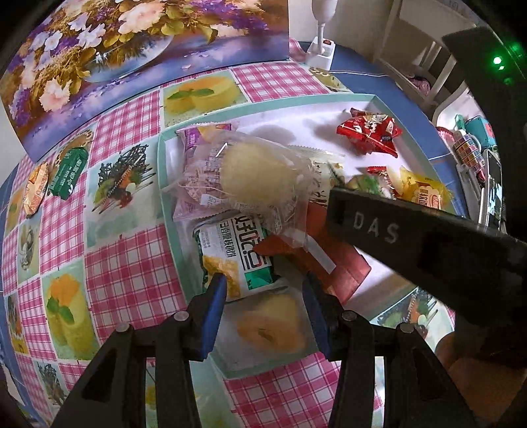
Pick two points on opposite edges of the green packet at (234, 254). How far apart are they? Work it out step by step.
Physical span ≈ 5.8 cm
Endpoints: (225, 218), (246, 296)
Apparent span = √((246 - 225)² + (296 - 218)²) = 81 px
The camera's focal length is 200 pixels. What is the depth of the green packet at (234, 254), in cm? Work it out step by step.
Distance = focal length × physical span / apparent span = 200 × 5.8 / 81 = 14.3 cm
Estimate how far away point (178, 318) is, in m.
0.071
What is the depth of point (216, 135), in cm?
16.1
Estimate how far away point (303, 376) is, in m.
0.135
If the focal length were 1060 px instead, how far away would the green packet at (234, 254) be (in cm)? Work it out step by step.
Distance = focal length × physical span / apparent span = 1060 × 5.8 / 81 = 75.9 cm
